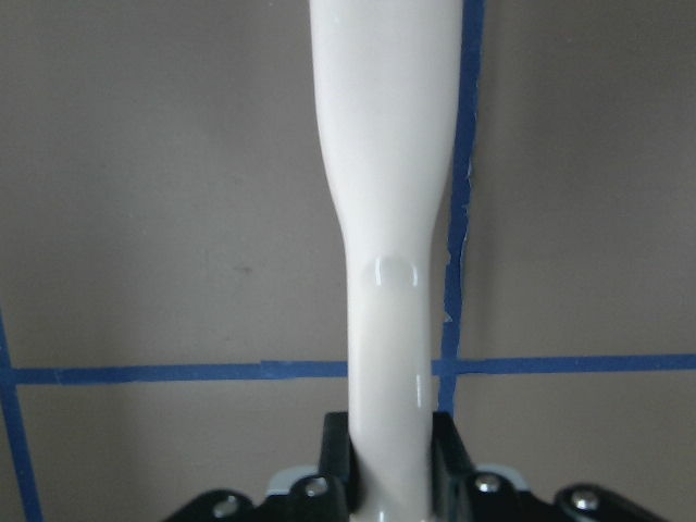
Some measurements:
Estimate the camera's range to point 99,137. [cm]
It's roughly 24 centimetres from the lens.

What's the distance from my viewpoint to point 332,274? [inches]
Roughly 10 inches from the viewpoint.

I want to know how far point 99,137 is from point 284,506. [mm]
Close to 199 millimetres.

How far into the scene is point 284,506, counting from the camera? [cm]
I'd say 11 centimetres.

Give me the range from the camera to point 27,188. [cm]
Point 27,188 sits about 24 centimetres away.

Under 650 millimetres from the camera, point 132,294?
Yep

